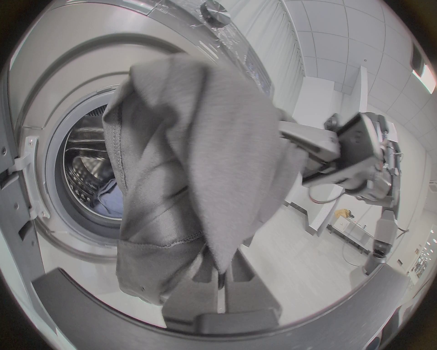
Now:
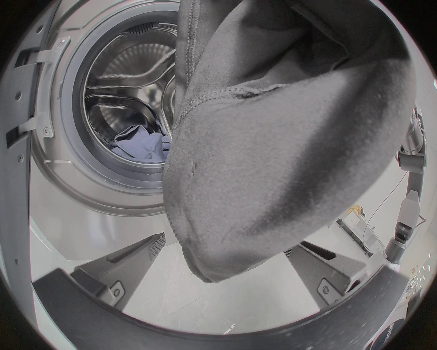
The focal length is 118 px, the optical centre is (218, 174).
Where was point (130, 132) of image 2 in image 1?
[110, 188]
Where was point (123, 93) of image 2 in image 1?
[100, 146]
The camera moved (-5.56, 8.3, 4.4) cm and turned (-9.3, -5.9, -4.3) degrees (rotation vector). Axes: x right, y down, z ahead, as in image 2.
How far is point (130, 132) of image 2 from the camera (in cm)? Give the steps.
Match in image 1: (110, 188)
Lens distortion: too large to triangulate
Estimated depth ≈ 28.2 cm
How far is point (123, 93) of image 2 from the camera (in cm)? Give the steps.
Match in image 1: (100, 146)
Lens distortion: too large to triangulate
Estimated depth ≈ 26.2 cm
